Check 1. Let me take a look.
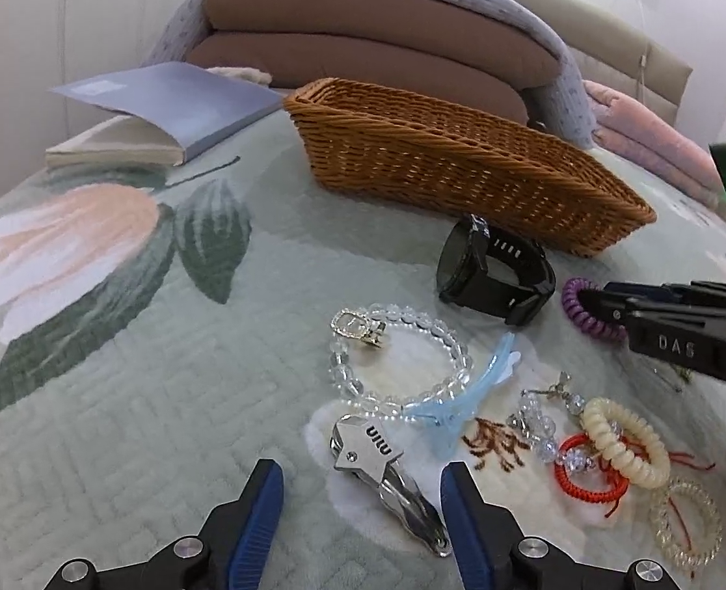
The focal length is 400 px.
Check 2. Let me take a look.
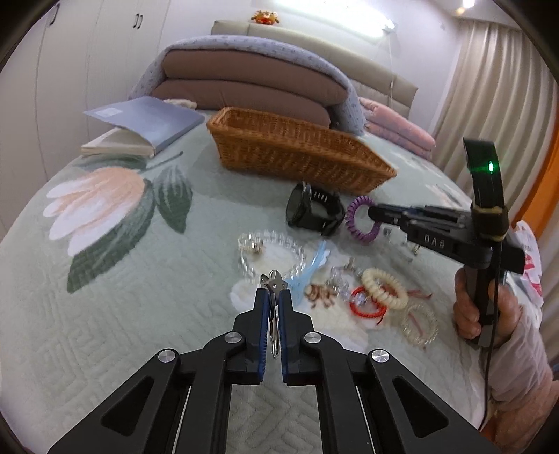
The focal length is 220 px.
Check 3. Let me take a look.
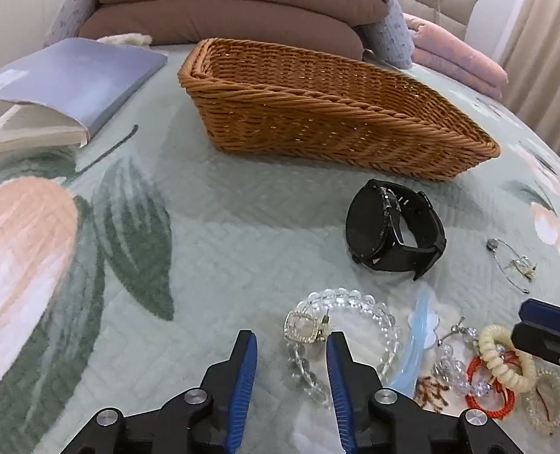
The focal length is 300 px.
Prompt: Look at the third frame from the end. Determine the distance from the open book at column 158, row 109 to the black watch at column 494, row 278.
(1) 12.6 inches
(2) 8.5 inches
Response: (1) 12.6 inches

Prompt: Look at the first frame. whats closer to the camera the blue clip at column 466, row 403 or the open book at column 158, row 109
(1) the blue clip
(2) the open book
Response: (1) the blue clip

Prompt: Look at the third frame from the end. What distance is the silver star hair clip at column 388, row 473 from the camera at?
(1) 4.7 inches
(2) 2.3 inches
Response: (1) 4.7 inches

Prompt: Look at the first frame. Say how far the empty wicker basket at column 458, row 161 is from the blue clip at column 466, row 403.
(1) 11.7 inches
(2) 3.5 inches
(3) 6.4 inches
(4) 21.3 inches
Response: (3) 6.4 inches

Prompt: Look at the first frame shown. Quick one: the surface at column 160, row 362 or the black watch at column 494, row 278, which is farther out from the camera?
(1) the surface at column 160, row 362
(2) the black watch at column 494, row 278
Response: (2) the black watch at column 494, row 278

